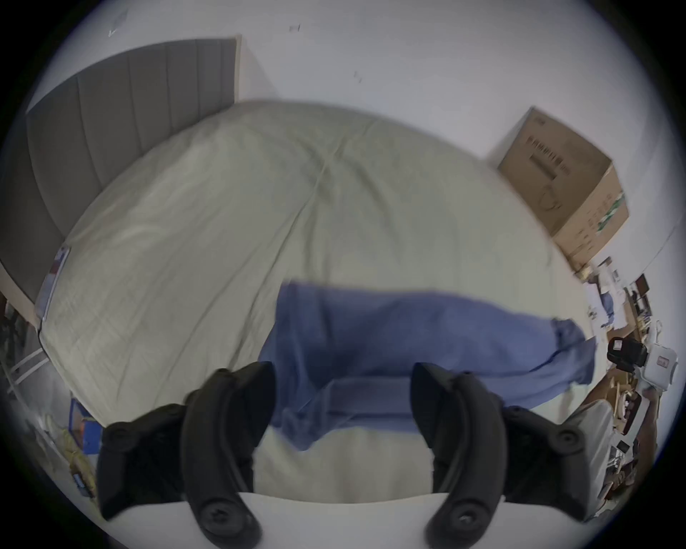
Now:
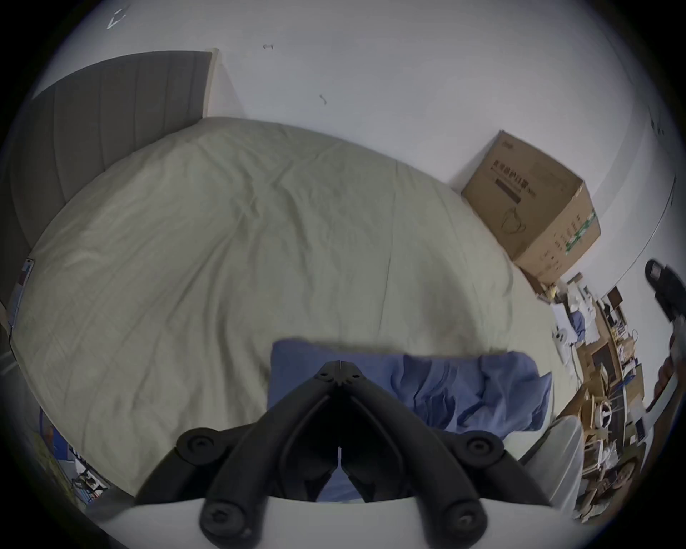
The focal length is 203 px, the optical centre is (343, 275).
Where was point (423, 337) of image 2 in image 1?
[496, 297]
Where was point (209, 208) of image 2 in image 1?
[282, 176]
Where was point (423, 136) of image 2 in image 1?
[459, 112]
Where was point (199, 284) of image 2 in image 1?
[294, 243]
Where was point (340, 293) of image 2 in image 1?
[424, 252]
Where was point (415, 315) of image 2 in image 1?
[484, 275]
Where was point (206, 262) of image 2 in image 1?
[295, 223]
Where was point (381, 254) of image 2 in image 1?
[448, 221]
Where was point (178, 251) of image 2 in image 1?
[261, 214]
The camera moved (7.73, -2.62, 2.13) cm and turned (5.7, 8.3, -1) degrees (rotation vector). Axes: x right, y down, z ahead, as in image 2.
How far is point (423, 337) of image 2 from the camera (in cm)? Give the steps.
Match in image 1: (496, 297)
Lens distortion: too large to triangulate
Depth by eye ≈ 26.0 cm
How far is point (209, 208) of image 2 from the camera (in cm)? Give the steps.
Match in image 1: (282, 176)
Lens distortion: too large to triangulate
Depth by eye ≈ 27.5 cm
